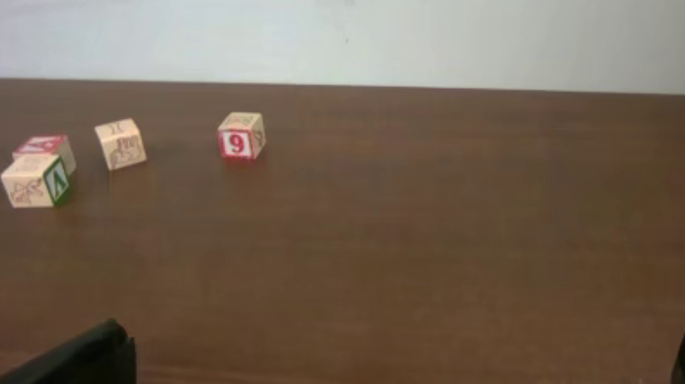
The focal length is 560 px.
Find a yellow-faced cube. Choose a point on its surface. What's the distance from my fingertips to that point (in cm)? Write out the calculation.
Where the fingertips would meet: at (400, 355), depth ≈ 9.5 cm
Yellow-faced cube: at (120, 134), depth ≈ 46.4 cm
Forward = object depth - fingertip depth = 46.4 - 9.5 = 36.9 cm
Right of the fingertips ≈ -23.3 cm
Down from the fingertips ≈ -4.7 cm
Straight-line distance = sqrt(forward^2 + right^2 + down^2) = sqrt(36.9^2 + (-23.3)^2 + (-4.7)^2) = 43.9 cm
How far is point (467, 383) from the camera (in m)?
0.29
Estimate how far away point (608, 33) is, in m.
0.59
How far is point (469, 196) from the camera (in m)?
0.44
